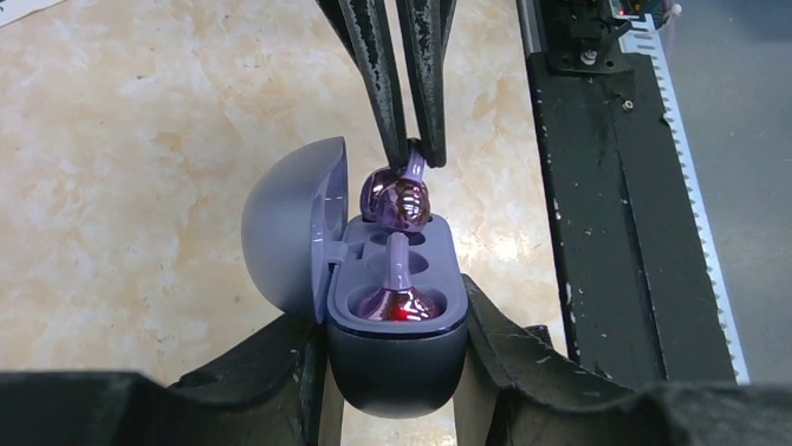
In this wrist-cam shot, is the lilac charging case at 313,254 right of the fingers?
No
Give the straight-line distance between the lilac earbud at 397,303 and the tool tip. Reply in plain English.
The straight-line distance between the gripper tips and the lilac earbud at 397,303 is 5.7 cm.
